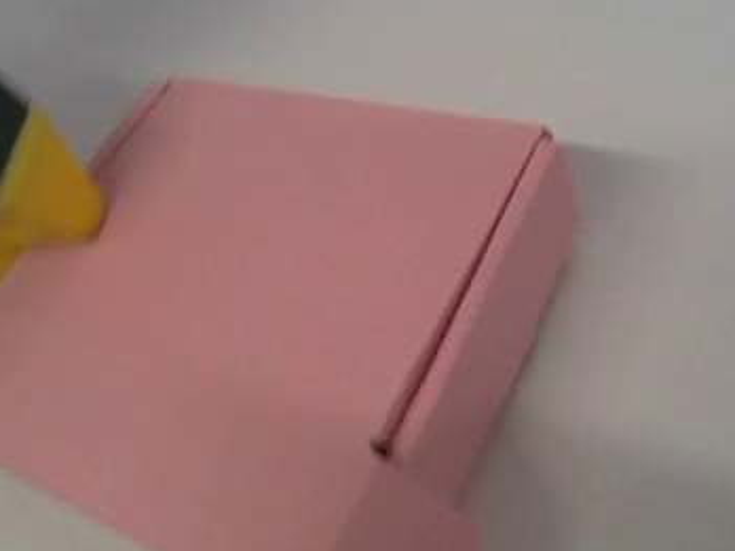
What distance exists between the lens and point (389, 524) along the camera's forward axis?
17.9cm

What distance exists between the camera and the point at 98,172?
27.4cm

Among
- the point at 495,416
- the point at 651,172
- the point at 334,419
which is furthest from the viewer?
the point at 651,172

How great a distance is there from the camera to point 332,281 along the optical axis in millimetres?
211

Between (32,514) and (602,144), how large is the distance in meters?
0.216

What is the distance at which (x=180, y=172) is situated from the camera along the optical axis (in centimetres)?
25.8

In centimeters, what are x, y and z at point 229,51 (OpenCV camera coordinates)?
(-6.1, -9.9, 36.8)

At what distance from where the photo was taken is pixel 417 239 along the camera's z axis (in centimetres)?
21.0

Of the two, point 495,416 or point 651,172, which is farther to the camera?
point 651,172

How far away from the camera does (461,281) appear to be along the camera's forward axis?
198 mm

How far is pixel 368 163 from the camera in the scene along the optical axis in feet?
0.757

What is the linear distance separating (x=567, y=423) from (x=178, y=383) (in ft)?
0.338

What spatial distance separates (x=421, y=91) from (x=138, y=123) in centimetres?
10.4

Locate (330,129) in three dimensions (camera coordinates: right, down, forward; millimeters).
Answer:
(-11, -43, 244)

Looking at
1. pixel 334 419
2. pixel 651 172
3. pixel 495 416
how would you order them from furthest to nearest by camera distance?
pixel 651 172, pixel 495 416, pixel 334 419

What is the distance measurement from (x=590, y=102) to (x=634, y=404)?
0.382 ft

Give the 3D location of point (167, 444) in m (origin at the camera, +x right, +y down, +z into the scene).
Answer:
(-0.048, 0.041, 0.200)

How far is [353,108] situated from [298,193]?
33 millimetres

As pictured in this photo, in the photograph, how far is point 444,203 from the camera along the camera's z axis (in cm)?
21.3

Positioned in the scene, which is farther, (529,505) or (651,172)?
(651,172)

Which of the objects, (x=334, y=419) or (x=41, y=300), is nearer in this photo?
(x=334, y=419)

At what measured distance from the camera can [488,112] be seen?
0.297 m

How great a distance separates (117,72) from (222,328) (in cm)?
21.7
